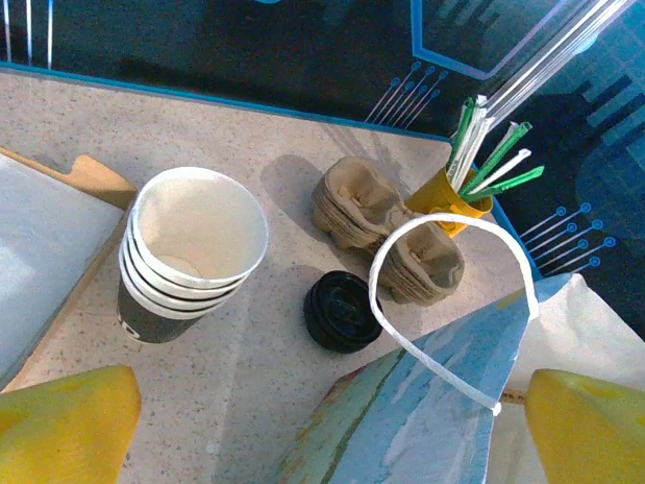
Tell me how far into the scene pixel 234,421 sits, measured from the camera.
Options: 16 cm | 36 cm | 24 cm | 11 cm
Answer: 36 cm
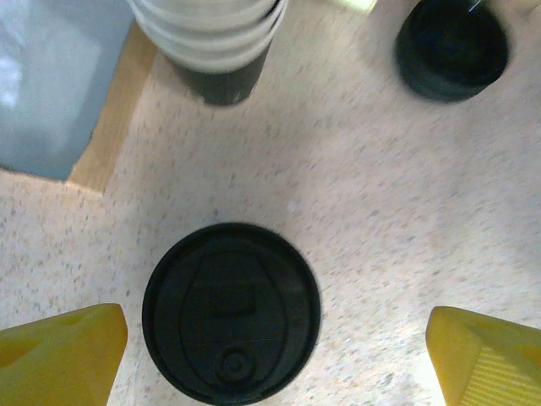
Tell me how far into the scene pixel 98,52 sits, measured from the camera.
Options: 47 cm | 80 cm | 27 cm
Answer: 27 cm
